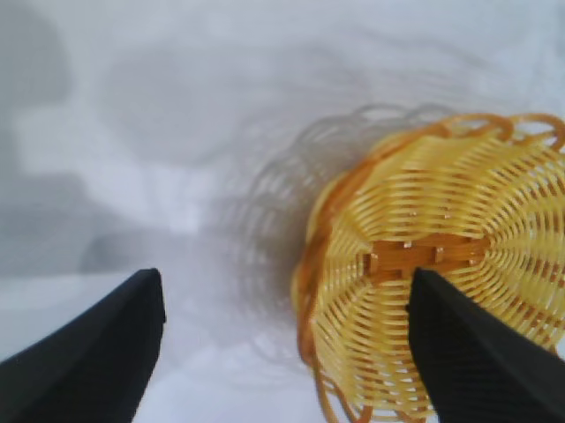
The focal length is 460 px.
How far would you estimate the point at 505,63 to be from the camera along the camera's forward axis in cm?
24.3

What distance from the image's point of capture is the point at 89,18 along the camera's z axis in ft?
0.470

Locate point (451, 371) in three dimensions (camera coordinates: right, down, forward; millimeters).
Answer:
(36, 37, 100)

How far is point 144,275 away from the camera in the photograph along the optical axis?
0.371ft

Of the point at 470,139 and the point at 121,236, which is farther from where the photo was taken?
the point at 470,139

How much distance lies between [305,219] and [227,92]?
0.203ft

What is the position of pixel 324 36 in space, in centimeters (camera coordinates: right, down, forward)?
(1.5, -6.7, 18.7)

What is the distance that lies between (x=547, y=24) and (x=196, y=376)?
0.257 meters

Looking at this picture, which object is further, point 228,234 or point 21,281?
point 228,234

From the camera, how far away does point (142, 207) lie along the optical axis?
6.26 inches

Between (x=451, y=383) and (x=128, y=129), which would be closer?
(x=451, y=383)

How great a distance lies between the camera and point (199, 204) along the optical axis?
169 millimetres

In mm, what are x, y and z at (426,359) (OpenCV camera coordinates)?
(34, 39, 113)

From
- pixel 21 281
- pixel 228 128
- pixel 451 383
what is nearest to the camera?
pixel 451 383

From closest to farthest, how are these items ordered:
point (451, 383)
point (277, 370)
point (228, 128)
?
point (451, 383) → point (228, 128) → point (277, 370)

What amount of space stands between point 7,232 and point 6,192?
0.012 m

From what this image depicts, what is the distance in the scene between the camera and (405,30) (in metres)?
0.207

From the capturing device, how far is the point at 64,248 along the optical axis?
0.148 meters

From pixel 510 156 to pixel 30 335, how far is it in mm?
191

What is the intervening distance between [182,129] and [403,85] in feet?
0.350

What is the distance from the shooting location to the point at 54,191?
0.474ft

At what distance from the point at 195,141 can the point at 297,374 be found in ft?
0.367

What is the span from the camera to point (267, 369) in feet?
0.635
